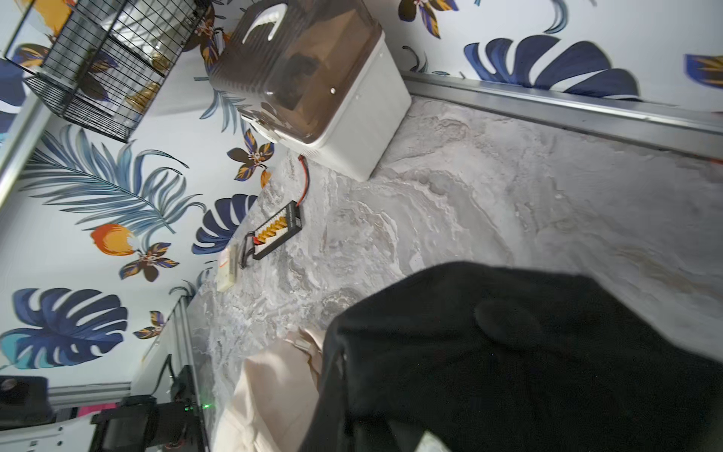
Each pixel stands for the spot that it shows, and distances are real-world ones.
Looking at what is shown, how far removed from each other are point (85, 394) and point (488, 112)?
1.095 meters

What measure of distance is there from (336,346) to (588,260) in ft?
0.873

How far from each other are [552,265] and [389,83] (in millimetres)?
308

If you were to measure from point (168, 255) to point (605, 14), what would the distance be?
861mm

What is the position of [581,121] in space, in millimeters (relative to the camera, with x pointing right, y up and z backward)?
(264, 106, -287)

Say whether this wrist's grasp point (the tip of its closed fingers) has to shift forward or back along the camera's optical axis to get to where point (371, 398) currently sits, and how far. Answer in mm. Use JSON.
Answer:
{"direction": "back", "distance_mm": 26}

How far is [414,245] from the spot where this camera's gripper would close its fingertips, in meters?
0.275

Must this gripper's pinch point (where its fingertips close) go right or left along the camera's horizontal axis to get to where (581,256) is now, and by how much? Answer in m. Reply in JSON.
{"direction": "right", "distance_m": 0.226}

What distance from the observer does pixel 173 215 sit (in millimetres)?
619

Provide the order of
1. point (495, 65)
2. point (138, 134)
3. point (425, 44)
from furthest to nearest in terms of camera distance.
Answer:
point (138, 134)
point (425, 44)
point (495, 65)

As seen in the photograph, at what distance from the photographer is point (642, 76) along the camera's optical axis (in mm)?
254

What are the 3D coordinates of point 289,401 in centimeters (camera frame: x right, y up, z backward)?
(-6.9, -19.2, -28.8)

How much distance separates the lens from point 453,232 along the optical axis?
0.329 meters

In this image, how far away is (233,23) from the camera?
0.521 m

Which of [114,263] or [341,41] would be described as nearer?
[341,41]

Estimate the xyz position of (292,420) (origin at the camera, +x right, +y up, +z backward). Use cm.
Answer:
(-6.3, -20.3, -27.5)

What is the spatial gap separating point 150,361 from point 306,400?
0.675 metres

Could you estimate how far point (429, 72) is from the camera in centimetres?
46.6

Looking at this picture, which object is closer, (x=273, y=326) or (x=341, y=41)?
(x=341, y=41)

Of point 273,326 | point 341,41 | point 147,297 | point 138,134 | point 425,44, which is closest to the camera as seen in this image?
point 341,41

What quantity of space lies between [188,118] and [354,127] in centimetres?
41.0

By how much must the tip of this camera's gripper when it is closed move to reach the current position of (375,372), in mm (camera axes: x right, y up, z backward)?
(10, -11, -16)

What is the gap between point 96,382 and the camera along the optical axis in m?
0.686

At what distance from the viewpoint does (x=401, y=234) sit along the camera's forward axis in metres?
0.373

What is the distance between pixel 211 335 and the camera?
0.572 meters

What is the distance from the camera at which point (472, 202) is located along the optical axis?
1.076ft

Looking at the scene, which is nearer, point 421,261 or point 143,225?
point 421,261
